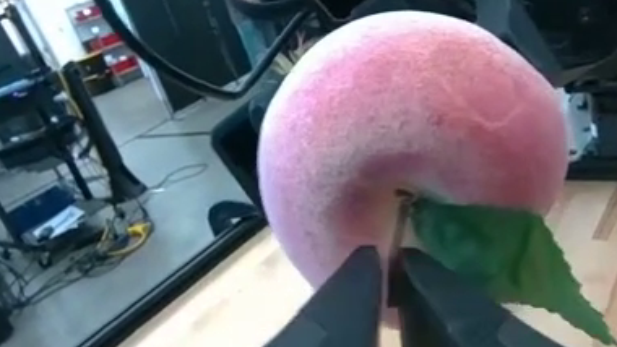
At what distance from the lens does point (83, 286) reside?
2.75 m

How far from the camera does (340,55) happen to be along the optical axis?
0.11 metres

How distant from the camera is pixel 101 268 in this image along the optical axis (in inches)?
113.78

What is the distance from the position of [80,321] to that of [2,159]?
1.49 metres

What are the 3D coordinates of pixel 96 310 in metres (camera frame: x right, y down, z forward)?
(-0.964, 0.628, 2.455)

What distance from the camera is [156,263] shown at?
2.69 m

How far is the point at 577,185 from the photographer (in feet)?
1.58

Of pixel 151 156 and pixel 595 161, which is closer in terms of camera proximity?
pixel 595 161

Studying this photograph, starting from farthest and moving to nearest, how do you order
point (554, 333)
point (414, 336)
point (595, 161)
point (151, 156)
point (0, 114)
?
1. point (151, 156)
2. point (0, 114)
3. point (595, 161)
4. point (554, 333)
5. point (414, 336)

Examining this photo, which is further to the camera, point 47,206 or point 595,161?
point 47,206

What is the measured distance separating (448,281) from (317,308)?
24 millimetres

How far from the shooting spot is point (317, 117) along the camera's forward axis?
10.5 cm

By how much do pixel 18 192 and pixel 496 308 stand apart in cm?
391.9

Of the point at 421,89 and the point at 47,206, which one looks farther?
the point at 47,206

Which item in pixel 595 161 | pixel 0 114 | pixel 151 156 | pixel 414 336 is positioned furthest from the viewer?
pixel 151 156

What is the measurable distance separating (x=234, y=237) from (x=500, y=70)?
0.53m

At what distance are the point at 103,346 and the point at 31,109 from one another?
10.485 feet

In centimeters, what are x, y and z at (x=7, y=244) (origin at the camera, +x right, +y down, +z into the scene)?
(-182.3, 43.0, 328.8)

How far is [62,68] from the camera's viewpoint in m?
3.33

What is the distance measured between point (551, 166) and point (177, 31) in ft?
18.16

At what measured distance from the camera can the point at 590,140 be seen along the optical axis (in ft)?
1.61

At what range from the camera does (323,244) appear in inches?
4.36

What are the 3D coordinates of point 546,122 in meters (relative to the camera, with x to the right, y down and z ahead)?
(0.048, -0.010, 0.102)
